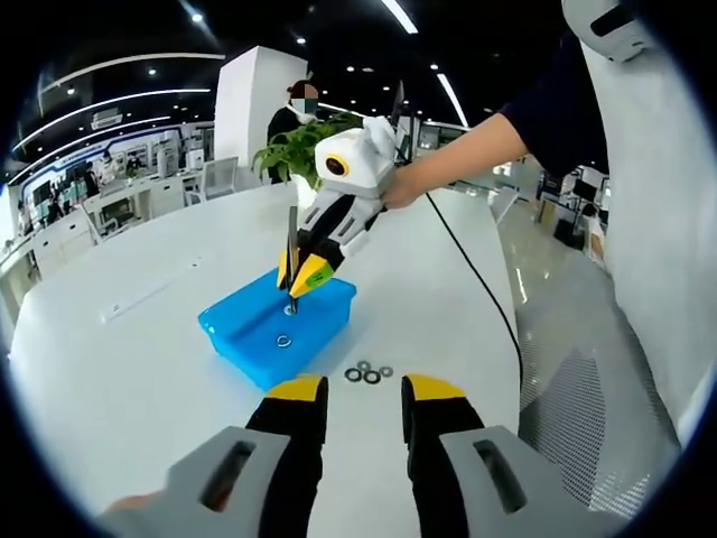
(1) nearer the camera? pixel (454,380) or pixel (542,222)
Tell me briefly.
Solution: I'd say pixel (454,380).
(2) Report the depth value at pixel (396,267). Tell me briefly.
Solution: 47.2 centimetres, roughly.
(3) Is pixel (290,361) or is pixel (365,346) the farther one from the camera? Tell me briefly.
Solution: Pixel (365,346) is further.
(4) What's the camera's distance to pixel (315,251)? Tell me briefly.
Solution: 23.3 centimetres from the camera.
